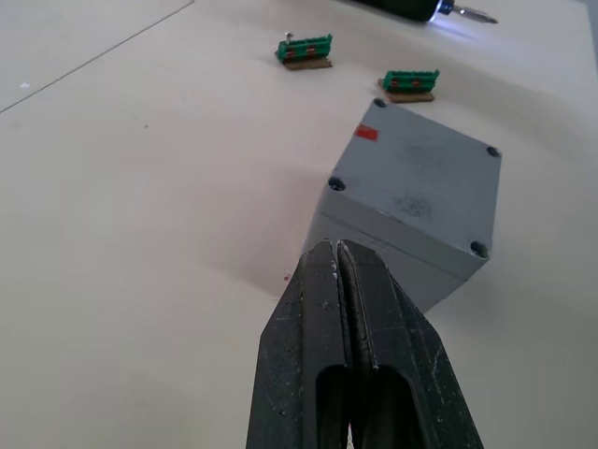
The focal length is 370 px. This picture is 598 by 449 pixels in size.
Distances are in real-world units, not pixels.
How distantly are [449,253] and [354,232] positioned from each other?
0.035 meters

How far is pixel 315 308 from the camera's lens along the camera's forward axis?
0.066m

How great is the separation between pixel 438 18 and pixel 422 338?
0.400m

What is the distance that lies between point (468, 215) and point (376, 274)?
0.269 feet

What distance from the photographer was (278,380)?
5.6 centimetres

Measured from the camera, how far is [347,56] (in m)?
0.295

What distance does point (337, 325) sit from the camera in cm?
6.2

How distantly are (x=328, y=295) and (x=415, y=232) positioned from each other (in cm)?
7.4

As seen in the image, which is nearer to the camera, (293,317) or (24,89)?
(293,317)

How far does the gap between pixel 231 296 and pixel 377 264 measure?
0.091 meters

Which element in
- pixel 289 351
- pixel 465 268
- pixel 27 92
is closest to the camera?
pixel 289 351

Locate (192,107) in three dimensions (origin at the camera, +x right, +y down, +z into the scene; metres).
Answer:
(-0.063, -0.070, 0.221)

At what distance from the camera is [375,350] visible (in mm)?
57

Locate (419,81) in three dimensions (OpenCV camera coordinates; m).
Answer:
(0.089, -0.104, 0.270)

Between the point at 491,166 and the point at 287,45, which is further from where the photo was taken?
the point at 287,45

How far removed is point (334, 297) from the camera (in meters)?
0.068

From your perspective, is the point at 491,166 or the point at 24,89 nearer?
the point at 491,166

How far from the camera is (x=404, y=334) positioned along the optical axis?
0.061 metres

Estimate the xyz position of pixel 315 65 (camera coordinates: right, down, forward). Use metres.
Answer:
(0.013, -0.119, 0.276)

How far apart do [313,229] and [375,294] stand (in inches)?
3.25

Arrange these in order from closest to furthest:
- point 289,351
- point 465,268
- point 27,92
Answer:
point 289,351 < point 465,268 < point 27,92

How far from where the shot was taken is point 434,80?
0.276 m

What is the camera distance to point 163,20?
0.899 feet
